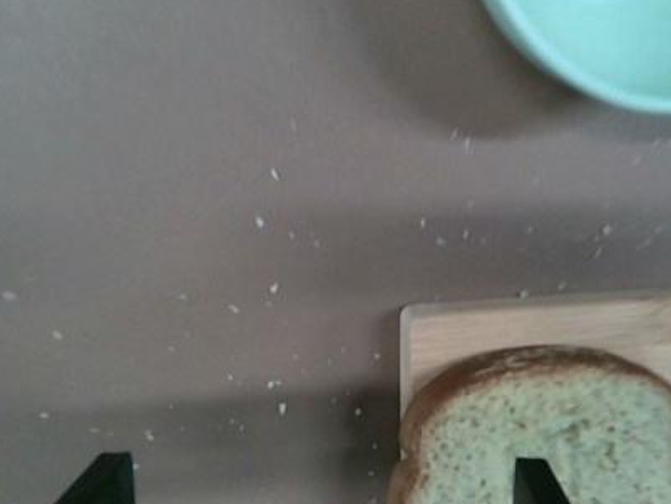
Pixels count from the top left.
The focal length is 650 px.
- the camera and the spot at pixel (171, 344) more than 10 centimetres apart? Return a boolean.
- true
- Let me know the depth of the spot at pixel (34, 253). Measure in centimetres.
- I'd say 21.8 centimetres.
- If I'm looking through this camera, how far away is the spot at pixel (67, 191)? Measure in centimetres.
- Roughly 21.5 centimetres.
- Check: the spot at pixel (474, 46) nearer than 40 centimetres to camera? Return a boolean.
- true
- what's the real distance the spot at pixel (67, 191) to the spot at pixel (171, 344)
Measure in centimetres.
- The distance is about 6.1 centimetres.
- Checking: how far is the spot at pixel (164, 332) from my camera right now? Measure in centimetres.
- That's 22.8 centimetres.
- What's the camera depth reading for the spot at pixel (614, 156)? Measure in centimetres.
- Roughly 22.9 centimetres.
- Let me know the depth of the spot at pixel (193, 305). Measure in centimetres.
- Close to 22.7 centimetres.
